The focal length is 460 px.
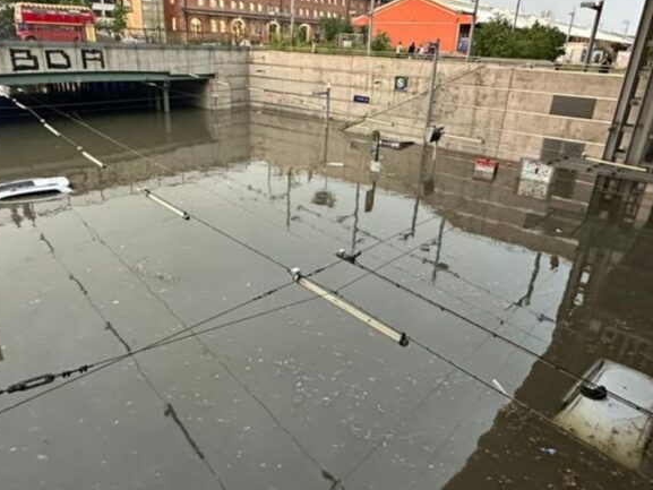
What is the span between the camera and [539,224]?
44.7 ft

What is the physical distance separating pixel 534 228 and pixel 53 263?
12456 mm

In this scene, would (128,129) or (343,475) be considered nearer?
(343,475)

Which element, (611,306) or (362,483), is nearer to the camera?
(362,483)

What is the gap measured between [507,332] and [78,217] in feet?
37.1

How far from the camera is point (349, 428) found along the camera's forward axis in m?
6.12

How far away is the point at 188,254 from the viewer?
1076 centimetres

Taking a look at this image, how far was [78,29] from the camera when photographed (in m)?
26.8

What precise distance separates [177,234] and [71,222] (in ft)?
10.3

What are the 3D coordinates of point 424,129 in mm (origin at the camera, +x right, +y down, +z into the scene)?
(4890, -5769, 23253)

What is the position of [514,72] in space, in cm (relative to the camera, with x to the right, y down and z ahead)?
(807, -742, 2018)

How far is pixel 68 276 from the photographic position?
9.49 metres

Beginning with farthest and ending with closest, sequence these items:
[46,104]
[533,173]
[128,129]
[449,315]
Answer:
[46,104], [128,129], [533,173], [449,315]

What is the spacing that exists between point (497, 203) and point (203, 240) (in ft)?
31.6

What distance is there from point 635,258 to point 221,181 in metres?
12.7

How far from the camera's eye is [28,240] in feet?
36.4

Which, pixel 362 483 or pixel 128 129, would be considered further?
pixel 128 129

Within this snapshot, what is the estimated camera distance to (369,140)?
80.1 ft

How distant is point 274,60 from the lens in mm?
31299

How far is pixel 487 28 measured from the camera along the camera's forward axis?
3297cm

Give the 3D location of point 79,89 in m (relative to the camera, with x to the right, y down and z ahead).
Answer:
(-18.67, -11.71, 34.38)

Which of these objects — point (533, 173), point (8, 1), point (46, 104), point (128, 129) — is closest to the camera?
point (533, 173)

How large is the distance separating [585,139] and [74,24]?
27830 millimetres
